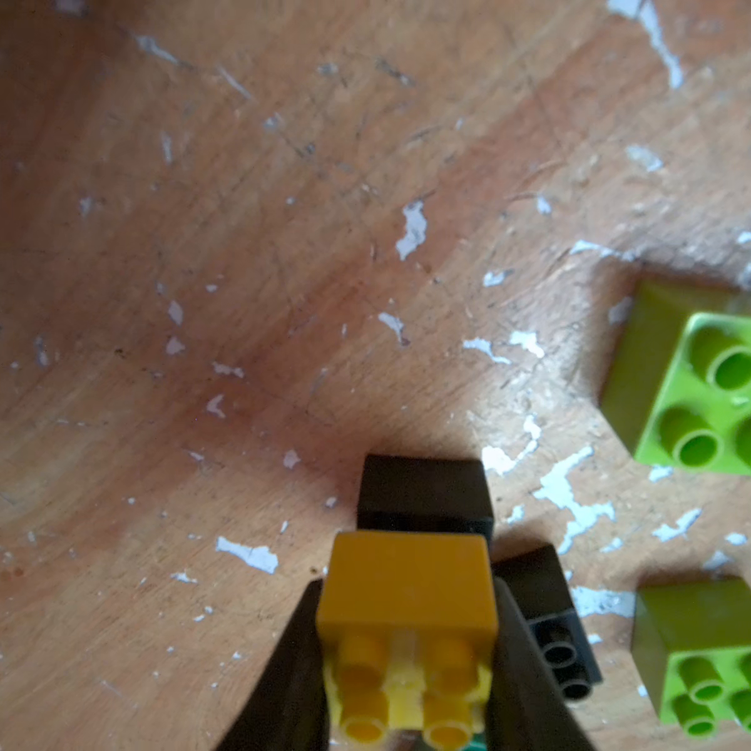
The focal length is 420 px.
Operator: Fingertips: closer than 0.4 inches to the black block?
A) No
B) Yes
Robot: A)
